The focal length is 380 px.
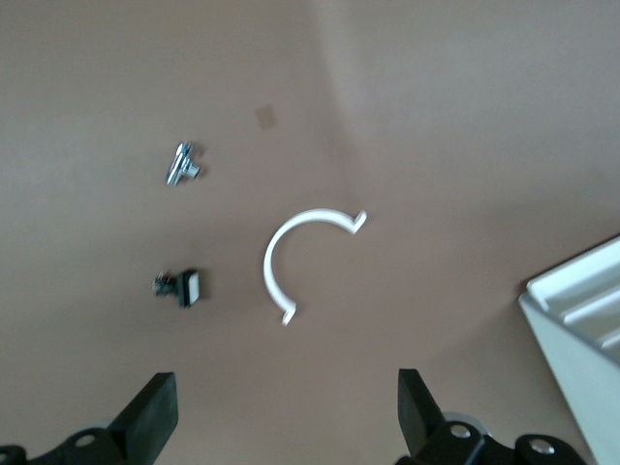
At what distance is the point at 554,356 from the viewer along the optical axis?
1.826 feet

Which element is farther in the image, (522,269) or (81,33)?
(522,269)

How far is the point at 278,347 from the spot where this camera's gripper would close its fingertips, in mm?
446

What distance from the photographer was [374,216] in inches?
21.60

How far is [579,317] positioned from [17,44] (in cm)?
82.6

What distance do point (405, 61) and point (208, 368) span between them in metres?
0.543

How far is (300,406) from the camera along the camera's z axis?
616 millimetres

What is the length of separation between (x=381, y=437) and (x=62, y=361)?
0.536 metres

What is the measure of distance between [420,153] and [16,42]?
1.846 ft

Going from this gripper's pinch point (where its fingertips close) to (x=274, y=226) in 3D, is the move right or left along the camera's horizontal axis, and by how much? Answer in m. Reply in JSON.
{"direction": "left", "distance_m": 0.046}

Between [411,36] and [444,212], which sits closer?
[411,36]

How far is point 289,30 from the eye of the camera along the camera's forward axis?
0.494m

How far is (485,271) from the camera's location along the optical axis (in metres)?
0.568

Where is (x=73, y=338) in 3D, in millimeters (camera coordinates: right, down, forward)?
(-380, 161, 589)

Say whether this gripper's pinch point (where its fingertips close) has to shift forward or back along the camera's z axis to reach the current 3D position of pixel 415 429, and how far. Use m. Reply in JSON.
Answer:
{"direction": "back", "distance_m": 0.041}

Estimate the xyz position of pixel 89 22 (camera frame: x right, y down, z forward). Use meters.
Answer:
(-0.294, -0.282, 0.490)

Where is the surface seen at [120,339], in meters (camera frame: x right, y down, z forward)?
(-0.304, 0.163, 0.589)

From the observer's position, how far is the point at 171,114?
1.694ft

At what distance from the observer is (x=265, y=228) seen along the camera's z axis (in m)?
0.552

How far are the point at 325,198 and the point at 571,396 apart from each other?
0.496 meters

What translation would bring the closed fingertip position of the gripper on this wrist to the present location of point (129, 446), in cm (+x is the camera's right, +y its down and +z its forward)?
(-4.6, 0.2, -5.0)

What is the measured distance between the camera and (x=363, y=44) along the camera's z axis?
1.634 feet

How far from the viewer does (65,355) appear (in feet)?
1.952

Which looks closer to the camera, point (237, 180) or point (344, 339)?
point (237, 180)

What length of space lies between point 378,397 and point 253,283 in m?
0.279
